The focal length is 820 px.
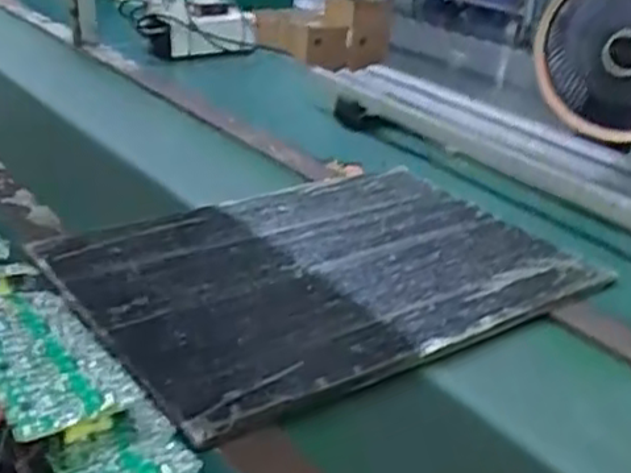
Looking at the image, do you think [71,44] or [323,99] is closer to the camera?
[323,99]

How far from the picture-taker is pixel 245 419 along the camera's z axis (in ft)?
1.917

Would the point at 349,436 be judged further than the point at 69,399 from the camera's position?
Yes

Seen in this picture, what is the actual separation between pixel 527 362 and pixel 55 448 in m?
0.407

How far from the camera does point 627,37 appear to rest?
1116 mm

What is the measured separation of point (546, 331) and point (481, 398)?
110 millimetres

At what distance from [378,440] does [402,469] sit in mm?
27

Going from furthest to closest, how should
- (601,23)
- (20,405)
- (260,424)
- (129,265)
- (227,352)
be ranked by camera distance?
(601,23) > (129,265) > (227,352) > (260,424) > (20,405)

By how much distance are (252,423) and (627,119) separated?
863mm

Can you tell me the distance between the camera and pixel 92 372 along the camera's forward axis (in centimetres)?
45.1

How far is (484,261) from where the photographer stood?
803 mm

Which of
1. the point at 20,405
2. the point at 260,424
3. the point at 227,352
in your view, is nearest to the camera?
the point at 20,405

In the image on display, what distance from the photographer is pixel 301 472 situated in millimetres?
534

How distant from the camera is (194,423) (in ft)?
1.878

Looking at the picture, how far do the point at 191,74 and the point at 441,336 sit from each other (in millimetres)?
960

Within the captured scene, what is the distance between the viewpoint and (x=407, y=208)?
91.5 centimetres

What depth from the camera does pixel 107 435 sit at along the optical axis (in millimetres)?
435

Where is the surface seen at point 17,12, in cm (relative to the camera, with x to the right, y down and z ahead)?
(-57.8, -43.6, 163.7)

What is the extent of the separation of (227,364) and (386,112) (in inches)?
24.82

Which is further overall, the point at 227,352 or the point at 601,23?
the point at 601,23

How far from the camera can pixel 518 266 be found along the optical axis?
2.653 ft

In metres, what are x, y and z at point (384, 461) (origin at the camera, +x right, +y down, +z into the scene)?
(0.050, 0.164, 0.602)

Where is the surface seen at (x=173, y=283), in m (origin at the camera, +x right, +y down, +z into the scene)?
(-0.126, 0.042, 0.739)
